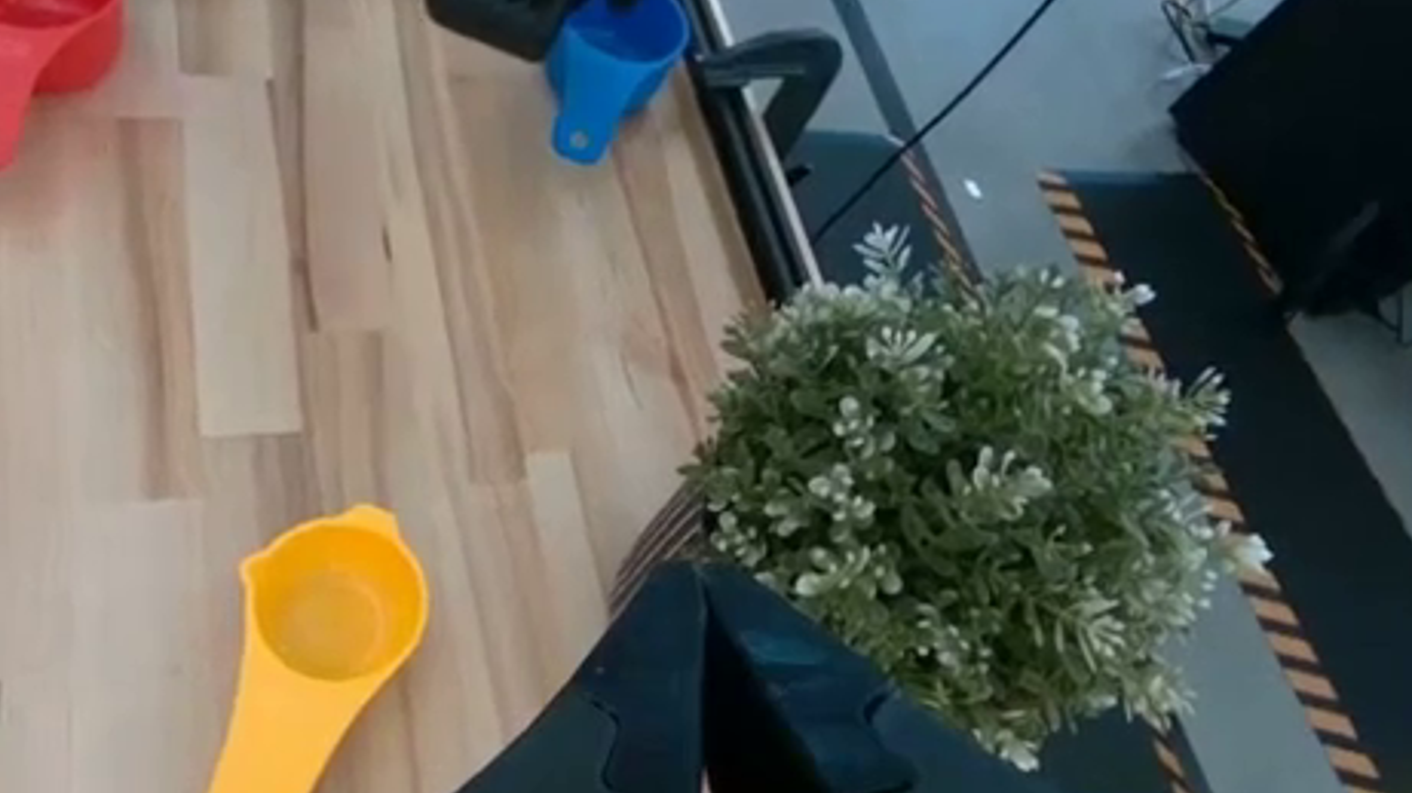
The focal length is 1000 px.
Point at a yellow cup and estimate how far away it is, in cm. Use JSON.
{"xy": [335, 589], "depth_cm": 39.4}
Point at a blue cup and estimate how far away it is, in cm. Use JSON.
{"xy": [623, 44], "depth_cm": 57.7}
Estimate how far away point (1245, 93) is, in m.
2.231
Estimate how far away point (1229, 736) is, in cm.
158.4
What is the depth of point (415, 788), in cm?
38.2
